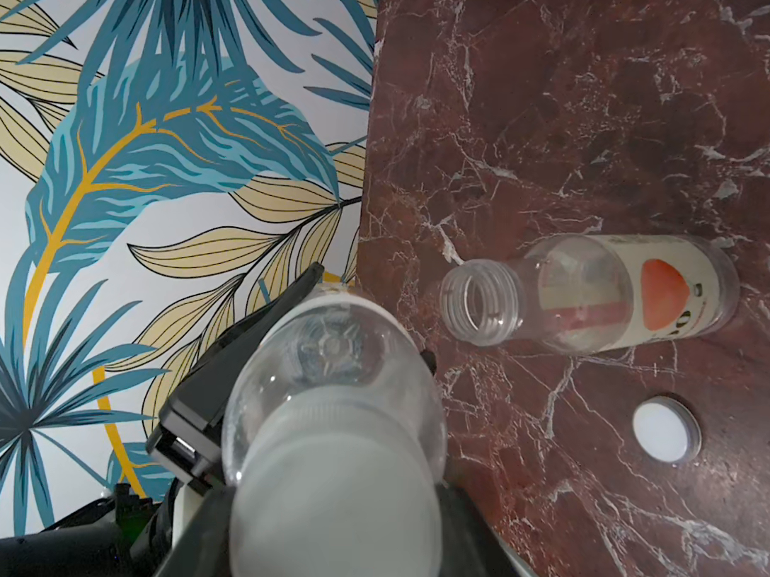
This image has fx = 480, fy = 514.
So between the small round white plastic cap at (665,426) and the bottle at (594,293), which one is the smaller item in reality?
the small round white plastic cap
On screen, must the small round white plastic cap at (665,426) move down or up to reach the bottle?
up
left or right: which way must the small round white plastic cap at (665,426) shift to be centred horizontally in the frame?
left
